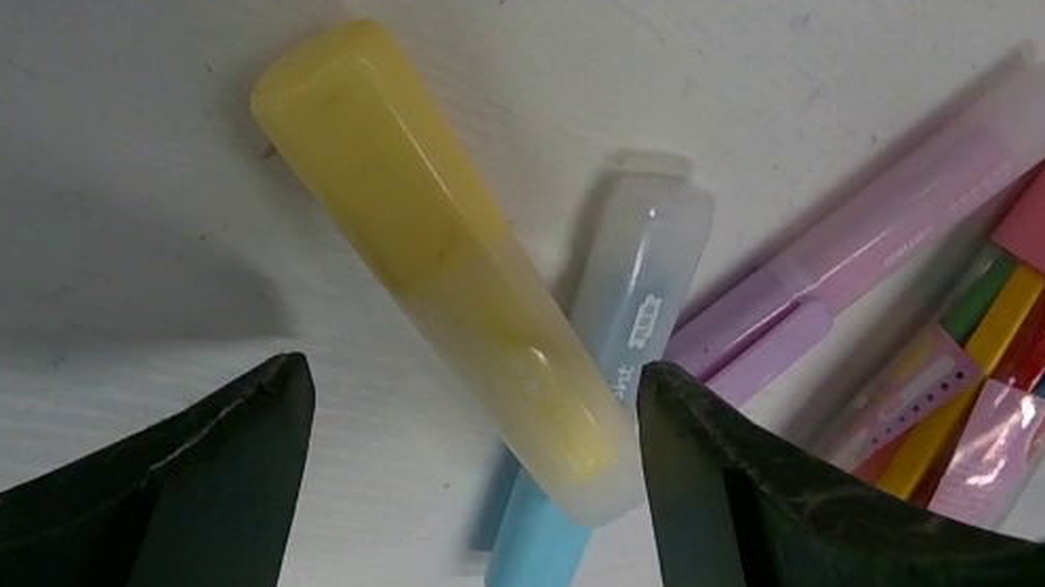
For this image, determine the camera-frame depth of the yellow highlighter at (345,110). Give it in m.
0.120m
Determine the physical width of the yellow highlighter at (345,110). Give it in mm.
22mm
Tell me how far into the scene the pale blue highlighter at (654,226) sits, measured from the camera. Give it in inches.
6.4in
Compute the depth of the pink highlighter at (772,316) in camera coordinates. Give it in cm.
19.1cm
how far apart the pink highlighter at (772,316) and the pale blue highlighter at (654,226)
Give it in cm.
4.8cm
